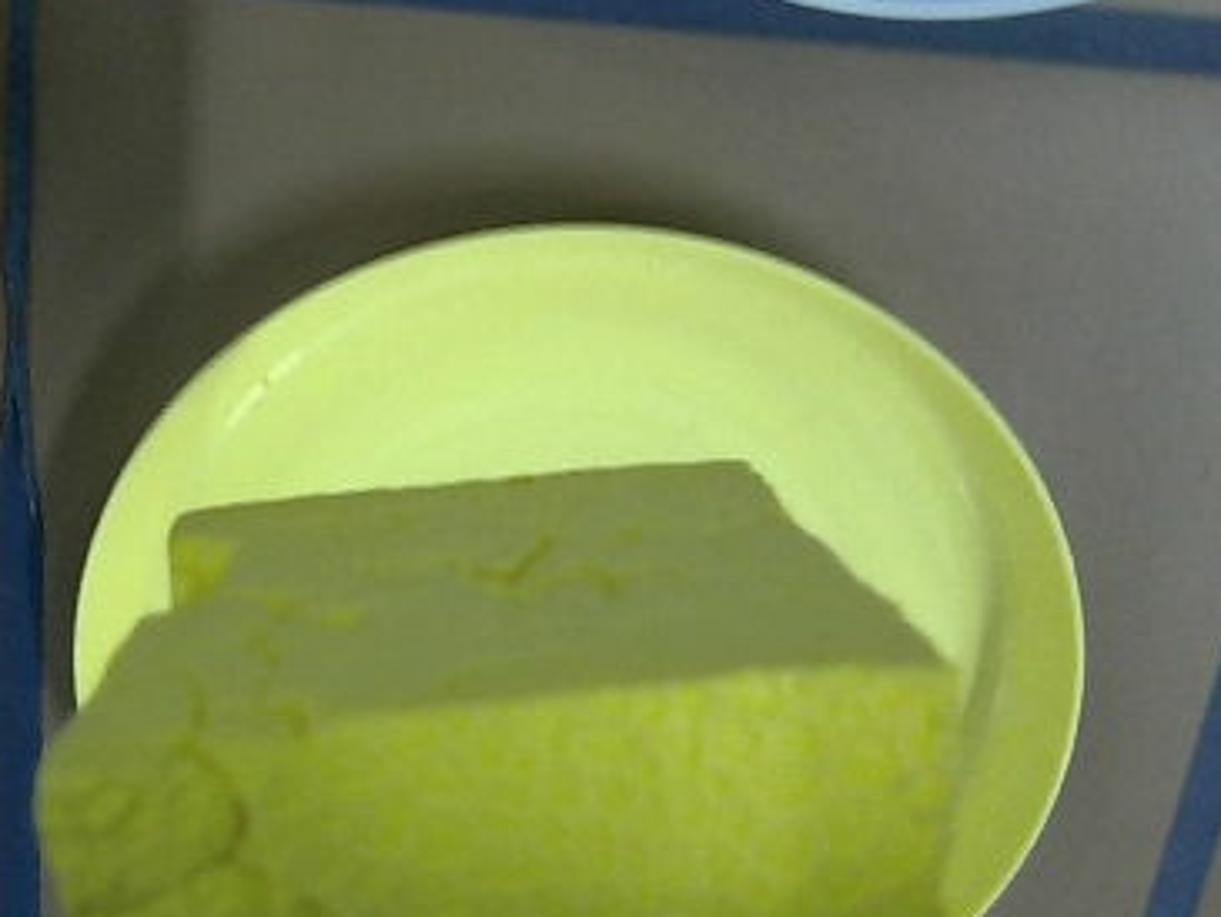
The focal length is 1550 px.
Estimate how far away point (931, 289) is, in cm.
29.1
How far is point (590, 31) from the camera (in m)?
0.276
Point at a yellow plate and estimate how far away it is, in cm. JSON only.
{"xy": [556, 343], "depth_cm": 29.4}
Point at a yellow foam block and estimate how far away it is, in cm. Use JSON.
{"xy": [503, 811], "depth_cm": 10.9}
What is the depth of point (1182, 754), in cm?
32.5
